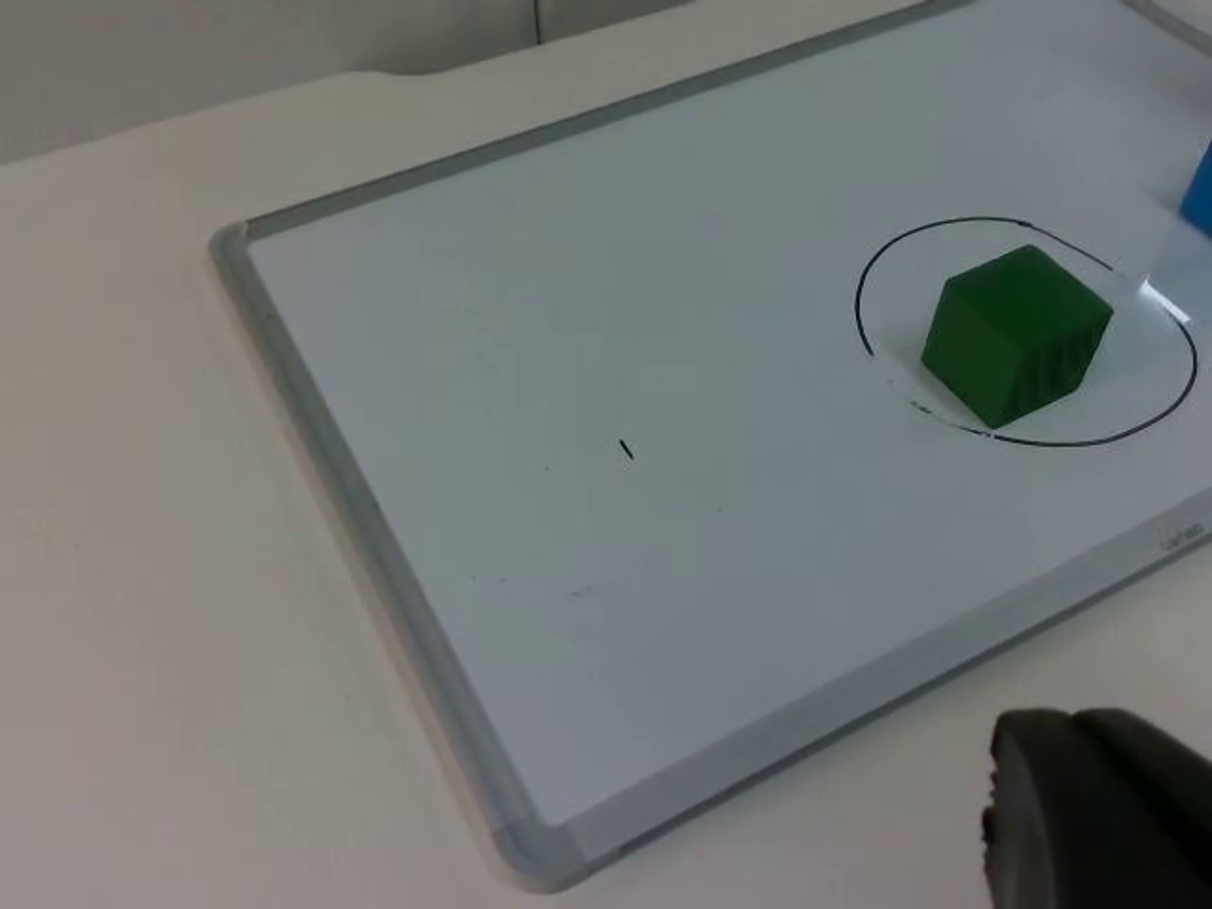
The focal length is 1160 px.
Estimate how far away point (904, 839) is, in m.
0.394
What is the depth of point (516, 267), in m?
0.589
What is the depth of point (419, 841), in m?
0.397
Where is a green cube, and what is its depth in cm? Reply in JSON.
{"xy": [1015, 332], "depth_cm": 47.6}
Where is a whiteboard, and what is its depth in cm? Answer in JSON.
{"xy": [675, 529], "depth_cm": 47.9}
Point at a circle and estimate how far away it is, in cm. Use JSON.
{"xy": [1167, 387], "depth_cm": 52.2}
